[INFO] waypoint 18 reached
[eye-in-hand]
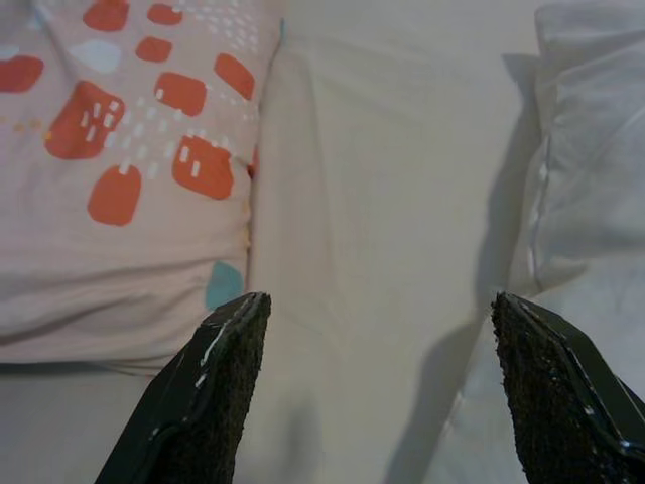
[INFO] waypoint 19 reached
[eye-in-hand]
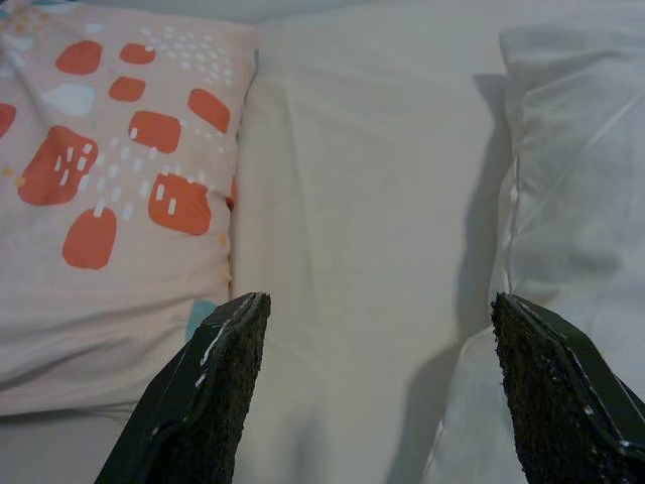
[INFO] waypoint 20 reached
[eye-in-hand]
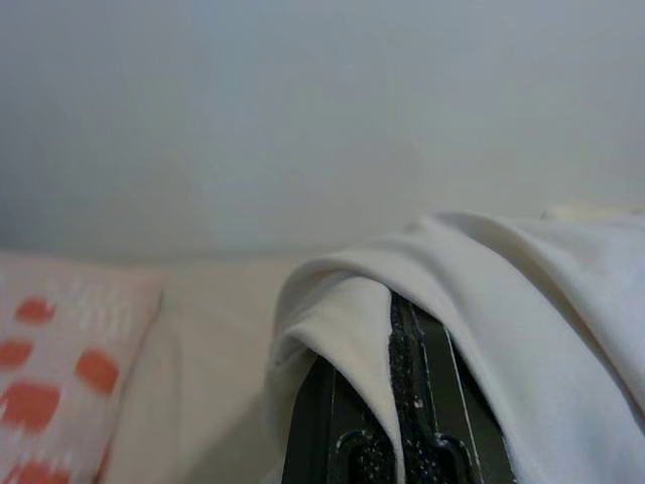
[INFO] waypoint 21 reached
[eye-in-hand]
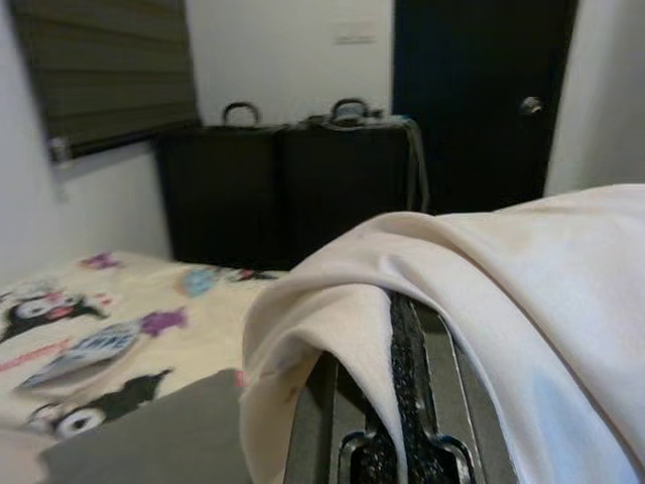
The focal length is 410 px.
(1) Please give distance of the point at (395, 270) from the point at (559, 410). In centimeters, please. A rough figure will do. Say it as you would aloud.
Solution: four centimetres
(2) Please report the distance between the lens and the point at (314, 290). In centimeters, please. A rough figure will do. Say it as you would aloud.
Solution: ten centimetres
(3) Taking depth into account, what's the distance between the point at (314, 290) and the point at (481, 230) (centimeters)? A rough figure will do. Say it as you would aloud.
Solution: five centimetres
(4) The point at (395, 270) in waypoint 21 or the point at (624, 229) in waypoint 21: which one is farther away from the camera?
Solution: the point at (624, 229) in waypoint 21
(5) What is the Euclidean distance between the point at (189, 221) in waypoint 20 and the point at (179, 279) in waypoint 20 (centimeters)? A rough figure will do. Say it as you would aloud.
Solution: thirteen centimetres
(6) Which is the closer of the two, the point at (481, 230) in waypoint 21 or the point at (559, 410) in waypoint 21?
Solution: the point at (559, 410) in waypoint 21
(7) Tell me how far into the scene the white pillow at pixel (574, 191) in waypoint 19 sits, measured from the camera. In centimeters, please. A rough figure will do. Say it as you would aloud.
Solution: thirty-one centimetres
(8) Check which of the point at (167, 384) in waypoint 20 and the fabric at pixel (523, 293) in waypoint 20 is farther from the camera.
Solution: the point at (167, 384) in waypoint 20
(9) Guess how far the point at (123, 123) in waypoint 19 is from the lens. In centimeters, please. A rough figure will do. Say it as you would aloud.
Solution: forty-five centimetres
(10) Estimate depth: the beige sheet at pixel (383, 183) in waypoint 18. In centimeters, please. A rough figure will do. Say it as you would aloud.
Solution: fifty-one centimetres
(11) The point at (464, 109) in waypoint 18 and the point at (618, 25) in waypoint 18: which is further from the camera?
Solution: the point at (464, 109) in waypoint 18
